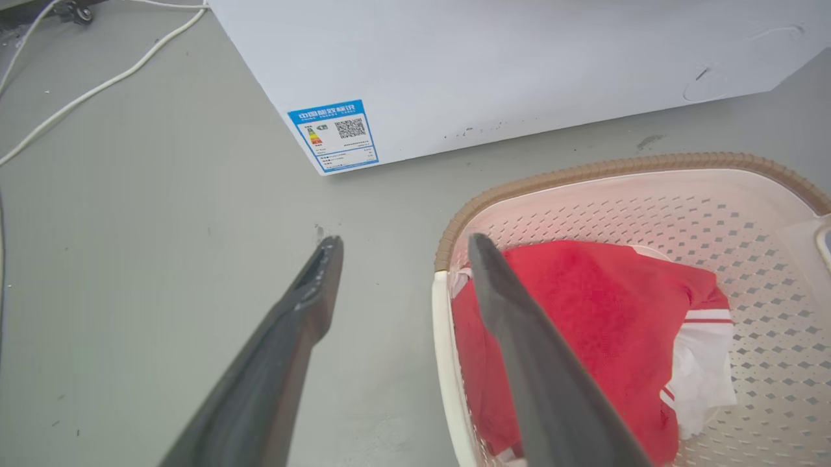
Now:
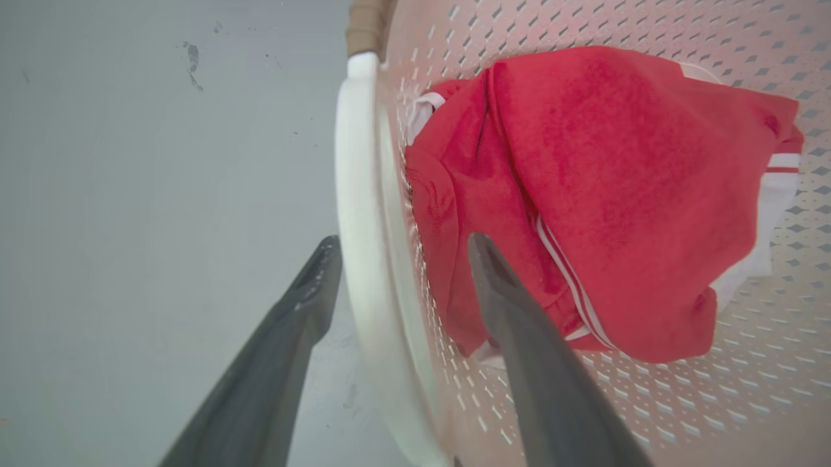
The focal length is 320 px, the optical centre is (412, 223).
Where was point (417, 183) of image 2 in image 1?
[459, 323]
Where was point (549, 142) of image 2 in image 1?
[544, 300]
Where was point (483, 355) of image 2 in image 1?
[507, 459]
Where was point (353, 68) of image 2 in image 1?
[437, 276]
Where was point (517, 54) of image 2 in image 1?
[518, 246]
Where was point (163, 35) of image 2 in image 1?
[300, 217]
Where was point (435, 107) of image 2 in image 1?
[470, 276]
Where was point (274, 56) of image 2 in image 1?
[368, 235]
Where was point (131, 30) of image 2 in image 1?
[280, 213]
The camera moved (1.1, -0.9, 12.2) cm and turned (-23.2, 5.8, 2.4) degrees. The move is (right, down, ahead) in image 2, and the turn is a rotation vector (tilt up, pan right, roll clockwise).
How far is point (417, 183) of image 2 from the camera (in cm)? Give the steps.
In image 1: (459, 323)
Lens distortion: small
Without the rotation = (459, 323) rotated by (23.2, -5.8, -2.4) degrees = (426, 189)
Shift in x = 426 − 417 = 9 px, too small to triangulate
Estimated depth ≈ 19.0 cm
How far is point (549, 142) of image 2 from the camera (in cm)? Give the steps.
In image 1: (544, 300)
Lens distortion: small
Without the rotation = (544, 300) rotated by (23.2, -5.8, -2.4) degrees = (506, 163)
Shift in x = 506 − 549 = -43 px
Pixels from centre = 506 − 412 = 94 px
Depth = (focal length × move right − pixels from centre × move ahead) / shift = (320 × 1.1 − 94 × 12.2) / (-43) = (352 − 1146.8) / (-43) = -794.8 / (-43) = 18.5 cm
